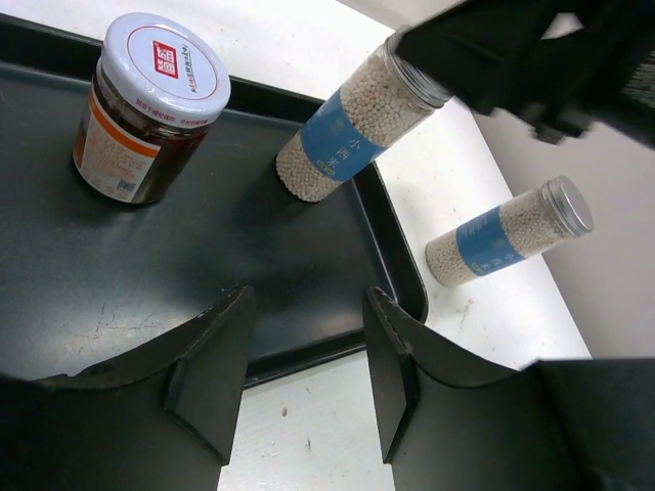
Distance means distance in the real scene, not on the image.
what is distance between pixel (55, 298) and pixel (176, 323)
A rough figure will do. 65 mm
what is distance between pixel (224, 366) and pixel (108, 40)
A rough figure will do. 160 mm
what is distance between pixel (421, 403) and pixel (285, 442)
A rough figure will do. 215 mm
Estimate depth: pixel (151, 299). A rough figure will do. 238 mm
